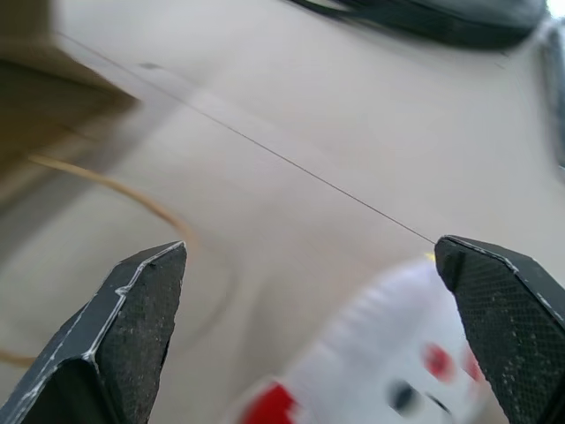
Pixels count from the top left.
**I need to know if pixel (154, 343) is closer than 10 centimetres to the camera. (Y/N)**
Y.

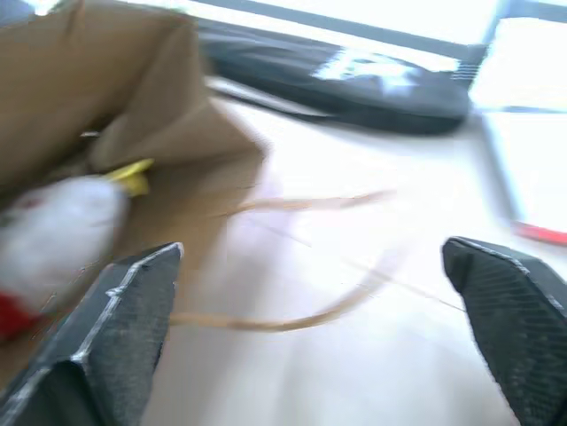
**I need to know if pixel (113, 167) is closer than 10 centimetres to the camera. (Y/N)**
N.

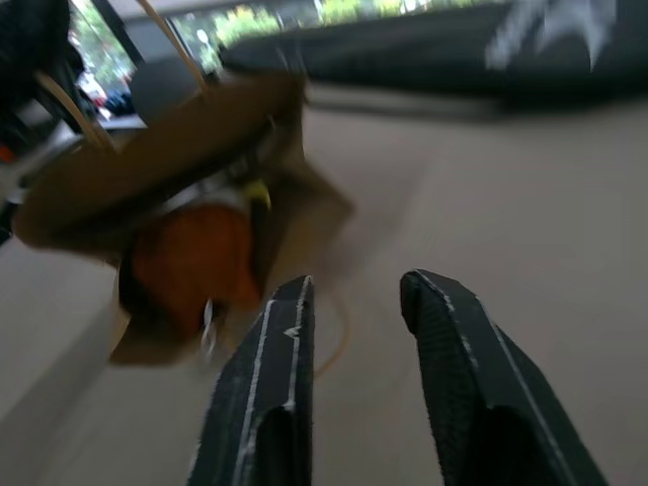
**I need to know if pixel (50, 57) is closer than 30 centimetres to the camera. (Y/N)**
Y.

